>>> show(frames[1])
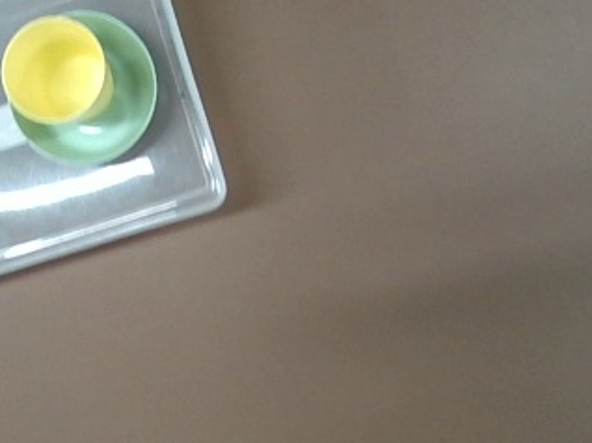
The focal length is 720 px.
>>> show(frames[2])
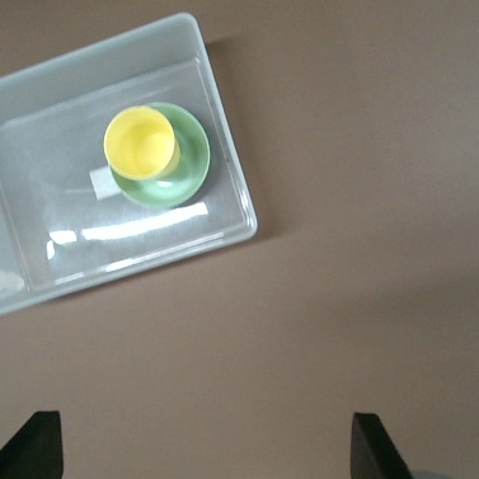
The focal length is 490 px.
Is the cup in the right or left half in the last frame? Left
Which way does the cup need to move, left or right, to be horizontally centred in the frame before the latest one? Right
